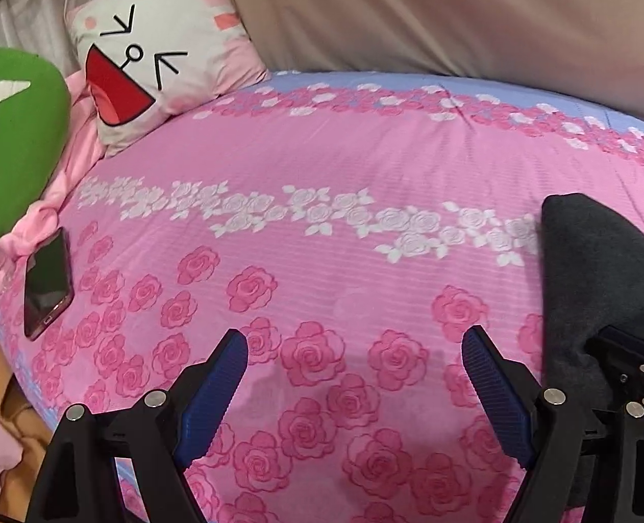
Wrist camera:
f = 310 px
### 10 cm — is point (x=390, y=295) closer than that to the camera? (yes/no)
No

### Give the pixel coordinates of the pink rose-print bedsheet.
(x=302, y=192)

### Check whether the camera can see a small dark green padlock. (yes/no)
No

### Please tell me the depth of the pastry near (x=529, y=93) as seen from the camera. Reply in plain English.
No pastry in view, so I can't say.

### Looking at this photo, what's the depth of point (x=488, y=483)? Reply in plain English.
Looks like 11.1 cm.

